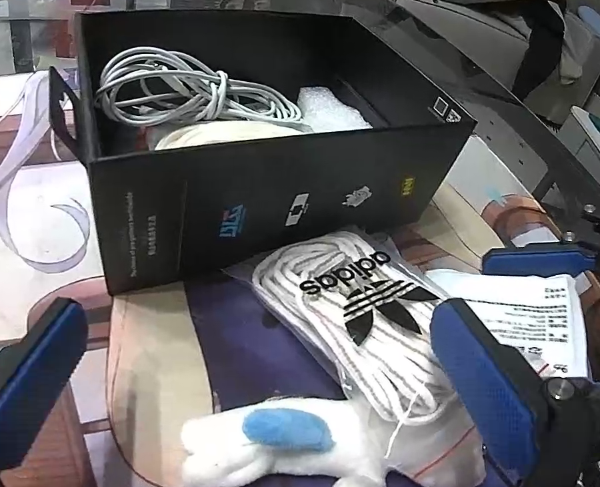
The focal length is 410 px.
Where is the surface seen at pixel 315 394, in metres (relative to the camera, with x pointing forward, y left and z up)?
(0.158, -0.007, -0.061)

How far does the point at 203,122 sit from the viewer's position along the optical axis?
0.214 meters

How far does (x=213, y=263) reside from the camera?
171 millimetres

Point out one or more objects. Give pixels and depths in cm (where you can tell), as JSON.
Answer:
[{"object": "white plush toy", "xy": [297, 439], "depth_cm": 11.8}, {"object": "grey cable", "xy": [183, 92]}]

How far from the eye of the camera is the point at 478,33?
3.994ft

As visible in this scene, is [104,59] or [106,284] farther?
[104,59]

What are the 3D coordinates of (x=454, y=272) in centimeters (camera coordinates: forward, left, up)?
(20.0, -7.9, -1.6)

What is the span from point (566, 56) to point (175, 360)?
1.871 metres

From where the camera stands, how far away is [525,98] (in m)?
1.442

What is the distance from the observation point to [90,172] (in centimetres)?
10.6

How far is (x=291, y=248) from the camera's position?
17.9 cm

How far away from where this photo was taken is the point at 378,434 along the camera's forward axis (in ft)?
0.426

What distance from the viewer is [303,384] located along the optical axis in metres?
0.159

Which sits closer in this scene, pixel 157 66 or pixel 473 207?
pixel 157 66

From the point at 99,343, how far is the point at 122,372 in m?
0.015

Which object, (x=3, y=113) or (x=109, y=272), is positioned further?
(x=3, y=113)

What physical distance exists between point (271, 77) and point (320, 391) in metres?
0.189

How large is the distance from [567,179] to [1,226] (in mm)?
463
